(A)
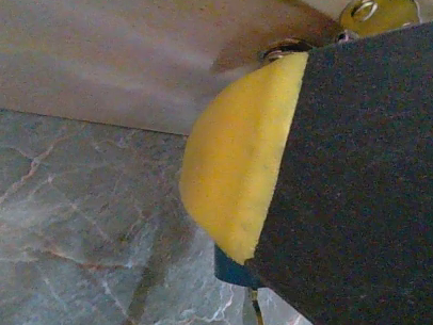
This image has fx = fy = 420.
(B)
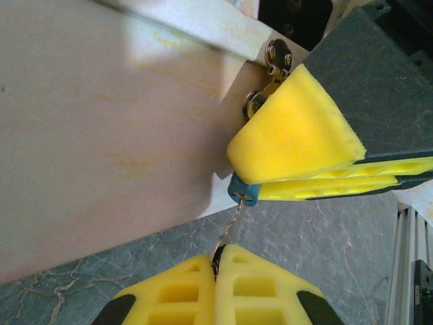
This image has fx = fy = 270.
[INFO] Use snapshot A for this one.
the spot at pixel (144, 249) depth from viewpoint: 5 inches
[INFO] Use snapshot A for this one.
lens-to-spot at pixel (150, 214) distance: 5 inches
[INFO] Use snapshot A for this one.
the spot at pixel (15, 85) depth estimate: 4 inches
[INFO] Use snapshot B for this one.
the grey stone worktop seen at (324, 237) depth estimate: 14 inches
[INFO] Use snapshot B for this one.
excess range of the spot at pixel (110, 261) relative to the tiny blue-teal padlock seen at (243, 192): 4 inches
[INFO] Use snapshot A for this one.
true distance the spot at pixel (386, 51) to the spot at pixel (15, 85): 3 inches
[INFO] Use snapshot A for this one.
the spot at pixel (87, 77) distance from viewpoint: 4 inches
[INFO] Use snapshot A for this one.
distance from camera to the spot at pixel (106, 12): 3 inches
